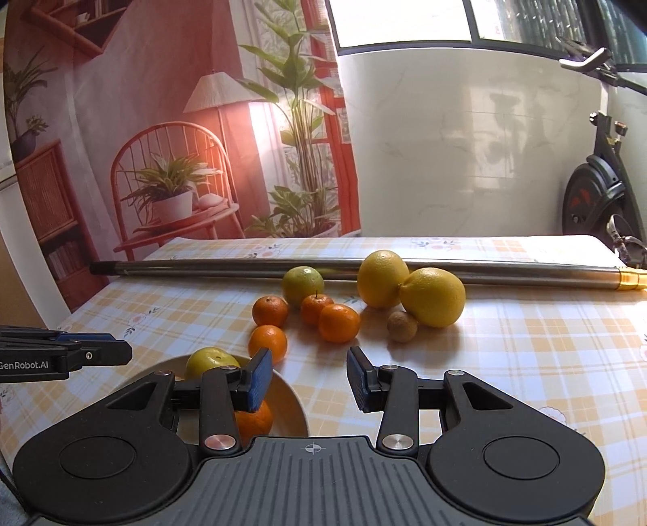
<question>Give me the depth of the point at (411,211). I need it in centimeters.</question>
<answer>138.1 cm</answer>
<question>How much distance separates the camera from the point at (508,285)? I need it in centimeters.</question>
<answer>29.8 cm</answer>
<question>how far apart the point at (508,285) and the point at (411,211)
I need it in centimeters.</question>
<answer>116.6 cm</answer>
